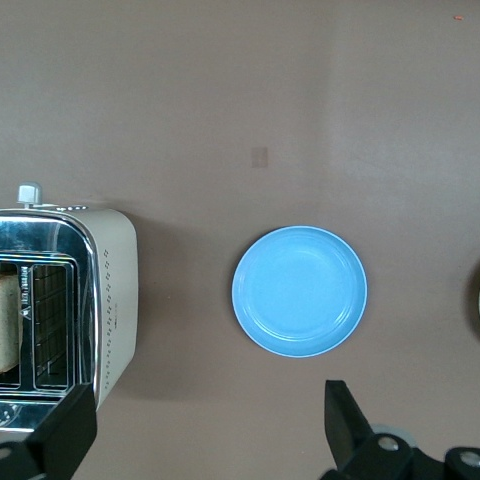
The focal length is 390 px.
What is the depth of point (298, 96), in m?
0.558
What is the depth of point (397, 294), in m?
0.594
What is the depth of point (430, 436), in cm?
62.3
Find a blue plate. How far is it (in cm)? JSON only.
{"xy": [299, 285], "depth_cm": 58.7}
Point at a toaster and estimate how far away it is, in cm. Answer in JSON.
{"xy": [70, 255], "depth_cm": 40.1}
